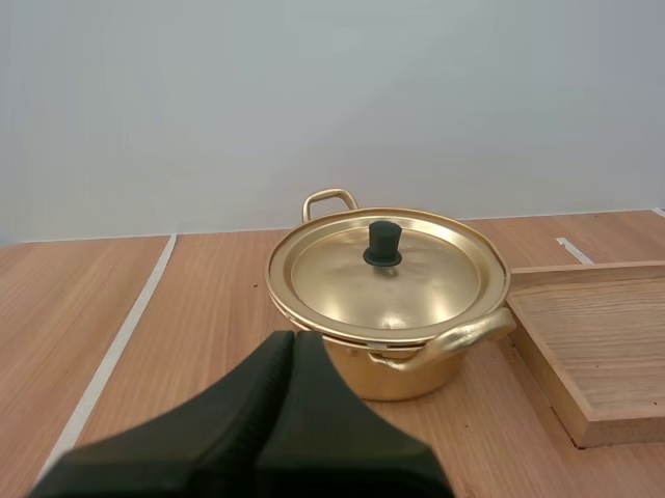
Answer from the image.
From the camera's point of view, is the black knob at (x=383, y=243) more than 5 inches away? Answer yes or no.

Yes

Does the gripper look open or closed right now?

The gripper looks closed, with its two dark fingers touching.

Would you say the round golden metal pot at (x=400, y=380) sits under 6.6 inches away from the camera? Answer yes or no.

No

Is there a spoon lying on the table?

No, there's no spoon.

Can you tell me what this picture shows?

A gold-colored pot with a lid and a black knob sits on a wooden table beside a wooden tray, with a dark gripper in the foreground.

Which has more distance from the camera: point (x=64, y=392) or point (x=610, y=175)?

Point (x=610, y=175)

